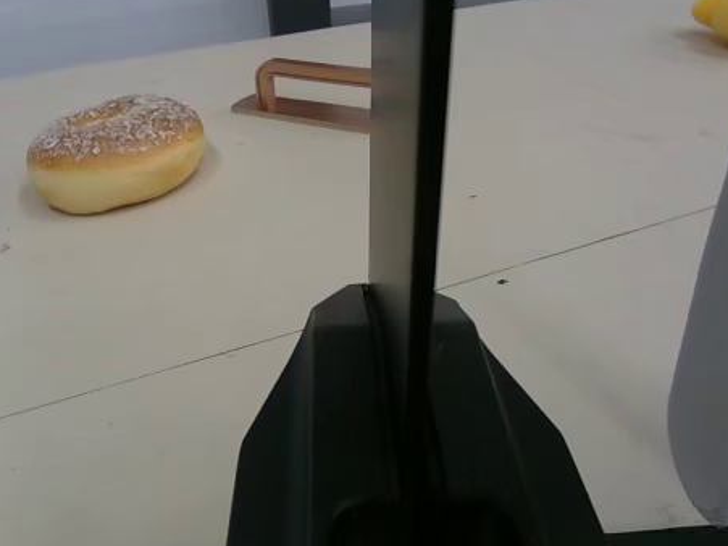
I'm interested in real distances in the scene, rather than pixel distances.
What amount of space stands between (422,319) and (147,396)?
0.165 m

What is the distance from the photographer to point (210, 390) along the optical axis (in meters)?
0.207

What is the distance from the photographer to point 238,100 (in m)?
0.420

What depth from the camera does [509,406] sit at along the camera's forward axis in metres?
0.072

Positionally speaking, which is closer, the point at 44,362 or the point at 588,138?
the point at 44,362

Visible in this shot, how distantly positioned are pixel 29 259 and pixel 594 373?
0.236m

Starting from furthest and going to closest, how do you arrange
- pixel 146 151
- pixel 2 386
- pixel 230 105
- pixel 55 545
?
pixel 230 105 > pixel 146 151 > pixel 2 386 > pixel 55 545

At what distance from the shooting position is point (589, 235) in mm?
278

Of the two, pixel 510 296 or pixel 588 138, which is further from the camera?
pixel 588 138

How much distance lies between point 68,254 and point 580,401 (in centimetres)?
21.8

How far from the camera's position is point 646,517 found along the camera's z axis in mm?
163

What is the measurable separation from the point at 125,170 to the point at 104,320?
0.301ft

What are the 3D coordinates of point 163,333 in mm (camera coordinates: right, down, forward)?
(-74, 22, 230)

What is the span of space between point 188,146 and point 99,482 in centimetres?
18.9

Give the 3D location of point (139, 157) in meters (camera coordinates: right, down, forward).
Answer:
(-0.110, -0.056, 0.301)

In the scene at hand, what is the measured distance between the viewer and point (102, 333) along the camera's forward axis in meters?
0.231

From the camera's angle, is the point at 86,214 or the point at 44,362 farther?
the point at 86,214

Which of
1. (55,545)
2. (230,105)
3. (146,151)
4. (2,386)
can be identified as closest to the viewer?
(55,545)

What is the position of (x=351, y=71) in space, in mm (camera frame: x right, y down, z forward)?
(-8, -120, 374)

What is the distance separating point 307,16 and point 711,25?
0.424 metres

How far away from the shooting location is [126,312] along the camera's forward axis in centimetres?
24.1

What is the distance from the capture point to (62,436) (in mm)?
190

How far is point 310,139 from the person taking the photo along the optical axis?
1.232 feet
